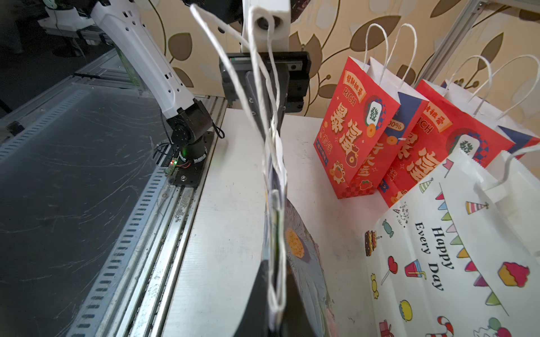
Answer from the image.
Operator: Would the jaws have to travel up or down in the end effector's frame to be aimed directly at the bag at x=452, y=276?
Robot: down
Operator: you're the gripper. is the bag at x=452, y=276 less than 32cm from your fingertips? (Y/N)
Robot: Y
